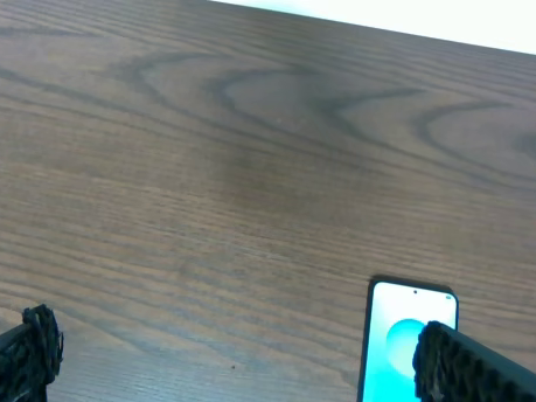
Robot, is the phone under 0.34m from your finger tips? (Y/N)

Y

